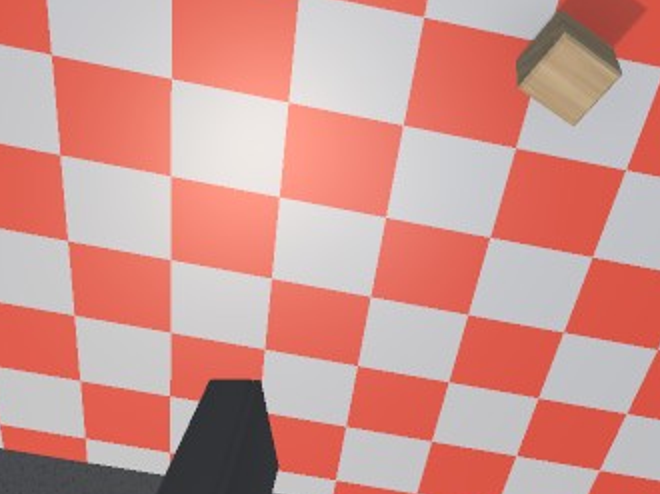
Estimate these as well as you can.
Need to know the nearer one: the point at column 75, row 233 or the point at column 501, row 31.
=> The point at column 501, row 31
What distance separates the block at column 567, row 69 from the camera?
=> 9.8 inches
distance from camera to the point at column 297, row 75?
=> 11.9 inches
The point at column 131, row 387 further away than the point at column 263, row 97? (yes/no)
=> Yes
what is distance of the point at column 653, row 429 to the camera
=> 15.3 inches
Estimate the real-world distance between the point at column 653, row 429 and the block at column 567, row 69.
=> 9.1 inches
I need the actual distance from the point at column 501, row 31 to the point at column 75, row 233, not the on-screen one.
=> 8.7 inches
